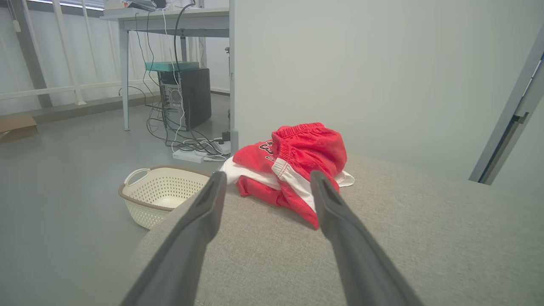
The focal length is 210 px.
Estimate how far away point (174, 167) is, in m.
0.820
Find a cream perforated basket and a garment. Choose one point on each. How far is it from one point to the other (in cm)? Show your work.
Cream perforated basket: at (168, 184), depth ≈ 83.5 cm
Garment: at (282, 162), depth ≈ 26.6 cm
Offset in the image plane ≈ 43.8 cm
Depth offset = 83.5 − 26.6 = 56.9 cm
Straight-line distance = √(offset in the image plane² + depth offset²) = √(43.8² + 56.9²) = 71.8 cm
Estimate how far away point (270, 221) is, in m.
0.287
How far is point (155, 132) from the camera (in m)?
1.584
